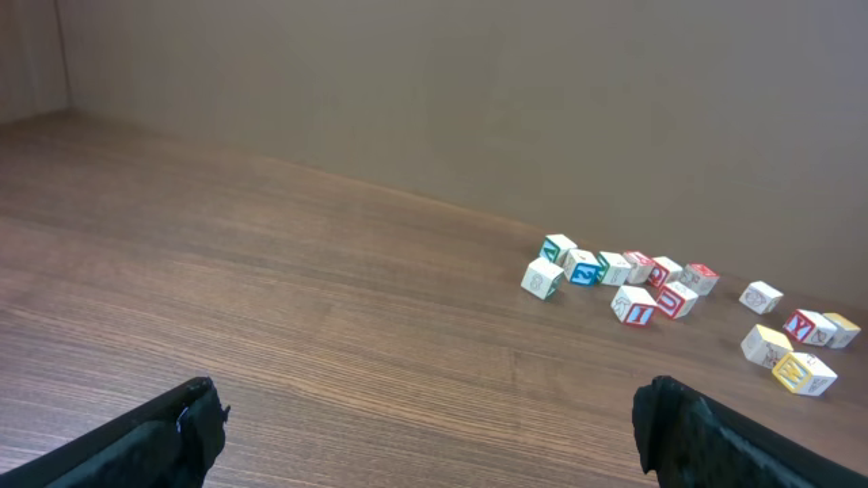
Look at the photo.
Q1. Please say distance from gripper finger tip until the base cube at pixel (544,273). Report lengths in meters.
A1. 0.387

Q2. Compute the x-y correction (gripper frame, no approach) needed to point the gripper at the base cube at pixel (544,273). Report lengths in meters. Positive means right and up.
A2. (0.114, -0.159)

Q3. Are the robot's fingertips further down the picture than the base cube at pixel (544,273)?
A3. yes

